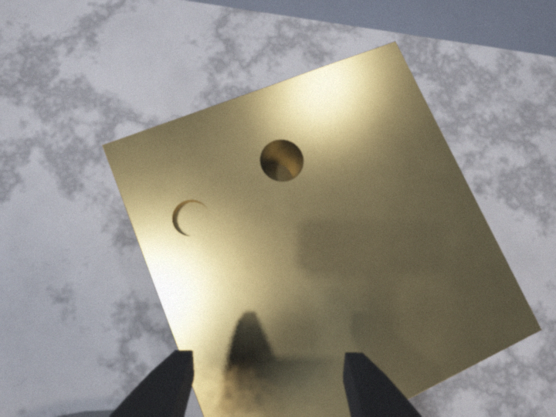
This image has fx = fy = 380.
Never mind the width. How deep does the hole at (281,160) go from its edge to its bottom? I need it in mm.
47
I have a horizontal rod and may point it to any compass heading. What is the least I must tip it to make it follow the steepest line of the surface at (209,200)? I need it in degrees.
0
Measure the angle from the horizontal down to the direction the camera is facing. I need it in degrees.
79
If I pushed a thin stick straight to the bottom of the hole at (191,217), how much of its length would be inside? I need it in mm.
7
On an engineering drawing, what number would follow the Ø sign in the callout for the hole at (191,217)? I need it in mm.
20
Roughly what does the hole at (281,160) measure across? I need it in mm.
25
